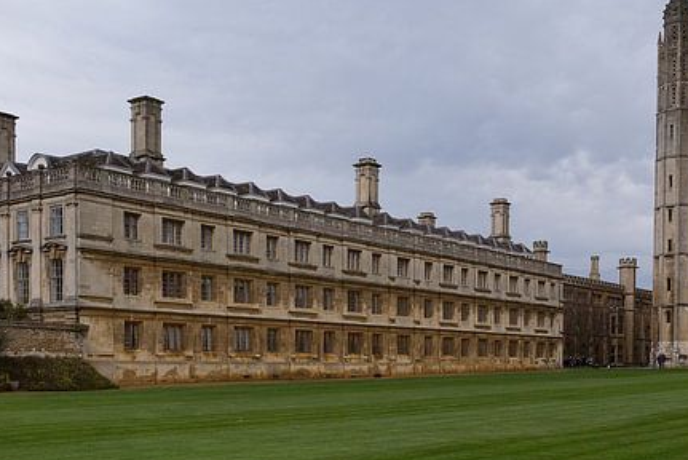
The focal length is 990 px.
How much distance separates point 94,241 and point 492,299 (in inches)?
1561

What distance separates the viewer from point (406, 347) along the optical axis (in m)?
64.9

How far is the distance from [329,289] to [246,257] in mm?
8047

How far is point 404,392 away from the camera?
33.7 metres

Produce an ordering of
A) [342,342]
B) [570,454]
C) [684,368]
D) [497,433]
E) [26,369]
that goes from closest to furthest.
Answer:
[570,454] < [497,433] < [26,369] < [342,342] < [684,368]

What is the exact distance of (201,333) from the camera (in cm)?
4823

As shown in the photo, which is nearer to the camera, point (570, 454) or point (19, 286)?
point (570, 454)

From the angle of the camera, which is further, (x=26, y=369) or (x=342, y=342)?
(x=342, y=342)

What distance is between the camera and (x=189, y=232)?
4763cm

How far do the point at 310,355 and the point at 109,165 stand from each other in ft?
52.8

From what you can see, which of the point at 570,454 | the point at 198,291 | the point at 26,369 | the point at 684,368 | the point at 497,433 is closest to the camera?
the point at 570,454

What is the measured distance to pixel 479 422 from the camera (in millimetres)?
19589

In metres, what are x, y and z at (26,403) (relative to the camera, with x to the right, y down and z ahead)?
(-8.91, 4.86, 27.53)

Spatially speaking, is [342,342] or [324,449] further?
[342,342]

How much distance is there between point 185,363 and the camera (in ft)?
154

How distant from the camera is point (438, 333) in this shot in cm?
6816

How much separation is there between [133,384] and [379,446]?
3057cm

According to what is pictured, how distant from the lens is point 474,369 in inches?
2859

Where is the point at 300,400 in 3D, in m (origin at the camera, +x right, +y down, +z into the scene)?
(-1.27, 4.96, 28.90)

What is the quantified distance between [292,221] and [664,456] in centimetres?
4124

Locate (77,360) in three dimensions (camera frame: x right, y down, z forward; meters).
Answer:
(-11.06, 5.39, 40.70)

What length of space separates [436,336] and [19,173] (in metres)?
32.3

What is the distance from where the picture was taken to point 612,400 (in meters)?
27.8
